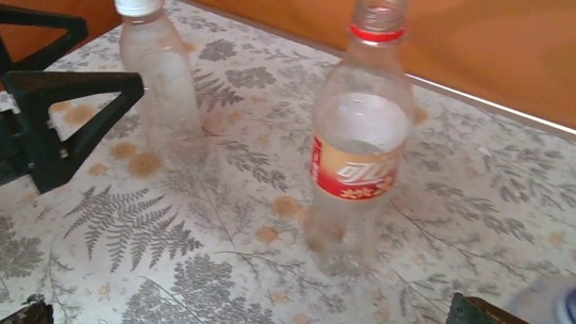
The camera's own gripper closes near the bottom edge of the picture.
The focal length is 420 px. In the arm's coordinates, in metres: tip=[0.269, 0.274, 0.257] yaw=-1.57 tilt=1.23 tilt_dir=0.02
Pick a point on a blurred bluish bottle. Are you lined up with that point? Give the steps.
Blurred bluish bottle: pixel (556, 312)
Where the gripper would land, going straight down: below the image
Offset right in the image ≈ 0.126 m
Offset up in the image ≈ 0.037 m
Image right, in the arm's axes = (cos(yaw), sin(yaw)) = (cos(-1.57), sin(-1.57)) = (0.001, -1.000)
Image up, in the arm's axes = (-sin(yaw), cos(yaw)) = (1.000, 0.001)
Move = offset right × image right + offset up × image up = 0.126 × (0.001, -1.000) + 0.037 × (1.000, 0.001) = (0.037, -0.126) m
Goal = tip + move = (0.269, 0.274) + (0.037, -0.126) = (0.306, 0.148) m
Length of the move = √(0.037² + (-0.126)²) = 0.131 m
Lined up (within 0.02 m)? 0.131 ≥ 0.02, so no
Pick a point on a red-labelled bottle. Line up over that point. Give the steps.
Red-labelled bottle: pixel (361, 142)
Where the gripper would land, going straight down: below the image
Offset right in the image ≈ 0.064 m
Offset up in the image ≈ 0.147 m
Image right, in the arm's axes = (cos(yaw), sin(yaw)) = (cos(-1.57), sin(-1.57)) = (0.001, -1.000)
Image up, in the arm's axes = (-sin(yaw), cos(yaw)) = (1.000, 0.001)
Move = offset right × image right + offset up × image up = 0.064 × (0.001, -1.000) + 0.147 × (1.000, 0.001) = (0.147, -0.064) m
Goal = tip + move = (0.269, 0.274) + (0.147, -0.064) = (0.416, 0.210) m
Length of the move = √(0.147² + (-0.064)²) = 0.160 m
Lined up before the move (within 0.02 m)? 0.160 ≥ 0.02, so no
